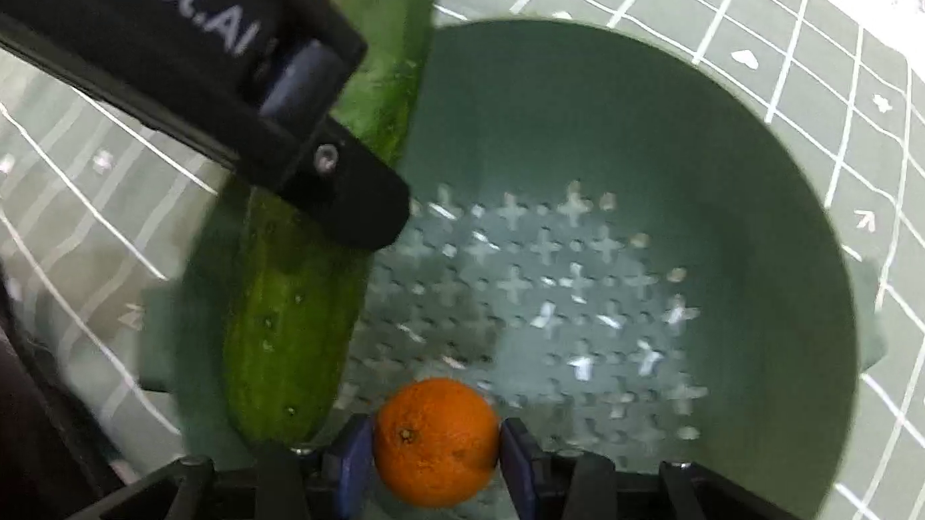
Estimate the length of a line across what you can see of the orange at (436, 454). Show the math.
Real size ≈ 3.8 cm
Endpoints: (436, 378), (436, 508)
Size in pixels = 508 − 378 = 130 px
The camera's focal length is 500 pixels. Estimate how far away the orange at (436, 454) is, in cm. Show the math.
Depth = focal length × real size / size in pixels = 500 × 3.8 / 130 = 14.6 cm
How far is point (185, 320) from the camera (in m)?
0.134
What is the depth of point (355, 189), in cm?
9.2
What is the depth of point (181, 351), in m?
0.132
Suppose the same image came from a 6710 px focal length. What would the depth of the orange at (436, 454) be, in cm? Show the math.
Depth = focal length × real size / size in pixels = 6710 × 3.8 / 130 = 196.1 cm
